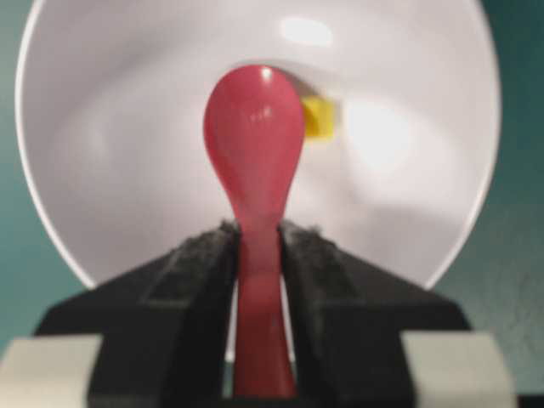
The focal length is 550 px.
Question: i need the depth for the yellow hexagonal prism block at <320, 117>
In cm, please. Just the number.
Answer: 22.7

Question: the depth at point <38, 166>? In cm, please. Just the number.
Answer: 19.4

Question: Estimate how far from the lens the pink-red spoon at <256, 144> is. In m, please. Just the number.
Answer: 0.179

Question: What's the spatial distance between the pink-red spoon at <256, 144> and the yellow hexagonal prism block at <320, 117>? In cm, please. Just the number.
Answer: 5.7

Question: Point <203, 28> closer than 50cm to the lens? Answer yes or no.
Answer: Yes.

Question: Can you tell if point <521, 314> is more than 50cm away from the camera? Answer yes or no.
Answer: No.

